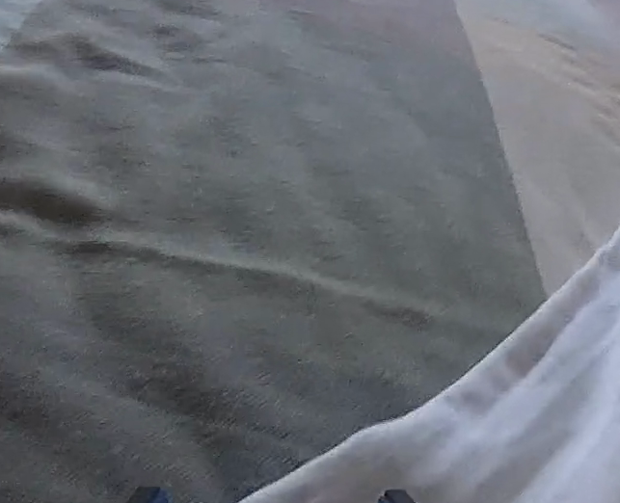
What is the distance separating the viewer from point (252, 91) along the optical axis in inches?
12.19

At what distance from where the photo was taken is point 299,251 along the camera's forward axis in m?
0.245

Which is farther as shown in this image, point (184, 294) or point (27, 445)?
point (184, 294)

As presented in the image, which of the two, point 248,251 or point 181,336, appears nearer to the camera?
point 181,336

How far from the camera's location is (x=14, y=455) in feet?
0.536

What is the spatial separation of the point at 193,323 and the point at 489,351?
0.099 metres

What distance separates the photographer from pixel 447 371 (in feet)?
0.734

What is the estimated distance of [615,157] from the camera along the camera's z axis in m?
0.378

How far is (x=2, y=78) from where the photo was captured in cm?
26.7

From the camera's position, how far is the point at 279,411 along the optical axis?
0.195 m

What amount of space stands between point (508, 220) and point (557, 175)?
0.062 m

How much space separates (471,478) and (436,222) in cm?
12.4

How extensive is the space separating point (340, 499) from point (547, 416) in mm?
73

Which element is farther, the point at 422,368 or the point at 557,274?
the point at 557,274

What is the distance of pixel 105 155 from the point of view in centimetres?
25.2

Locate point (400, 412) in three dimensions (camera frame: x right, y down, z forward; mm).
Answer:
(27, 47, 206)

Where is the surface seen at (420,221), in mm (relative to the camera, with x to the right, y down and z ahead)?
(43, -12, 277)

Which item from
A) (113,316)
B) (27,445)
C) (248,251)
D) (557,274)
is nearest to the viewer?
(27,445)

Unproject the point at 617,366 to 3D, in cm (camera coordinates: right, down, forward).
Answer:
(10.2, 3.6, 22.0)

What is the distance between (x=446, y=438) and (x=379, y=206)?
11.3 cm

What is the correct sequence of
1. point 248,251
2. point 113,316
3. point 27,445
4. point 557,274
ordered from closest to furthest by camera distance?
point 27,445 → point 113,316 → point 248,251 → point 557,274

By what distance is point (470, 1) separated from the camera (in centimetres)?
48.3

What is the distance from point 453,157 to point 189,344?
168 millimetres
